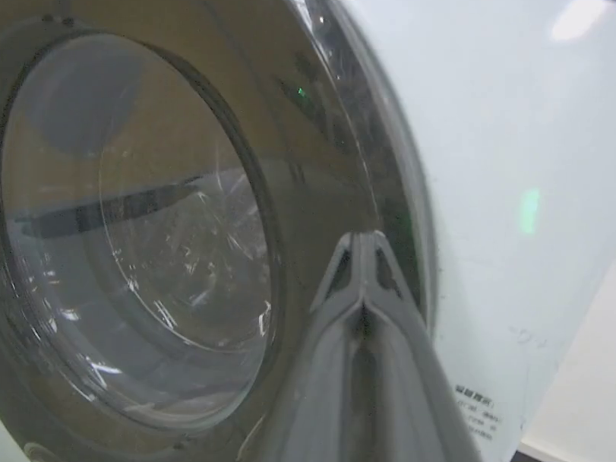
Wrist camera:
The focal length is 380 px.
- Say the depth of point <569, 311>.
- I'd estimate 167 millimetres.
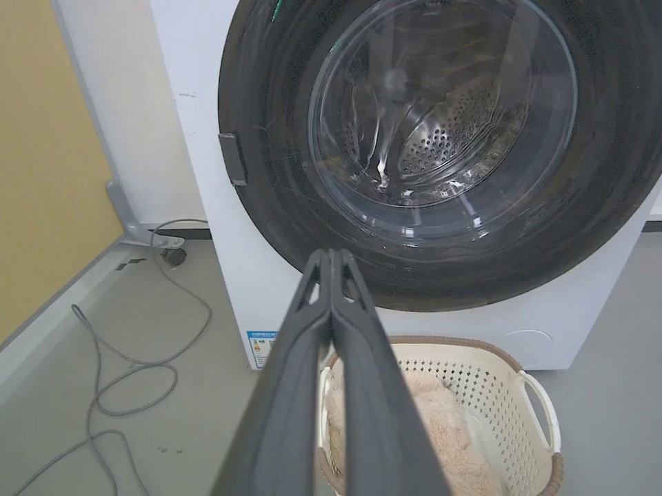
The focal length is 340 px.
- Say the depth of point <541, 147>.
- I'd estimate 410 millimetres.
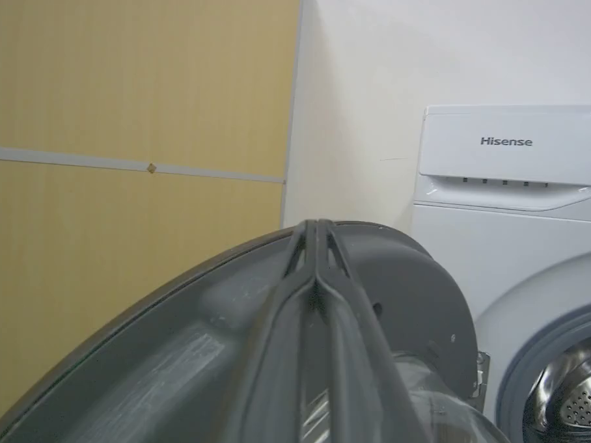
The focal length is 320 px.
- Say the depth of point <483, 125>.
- I'd estimate 371 millimetres.
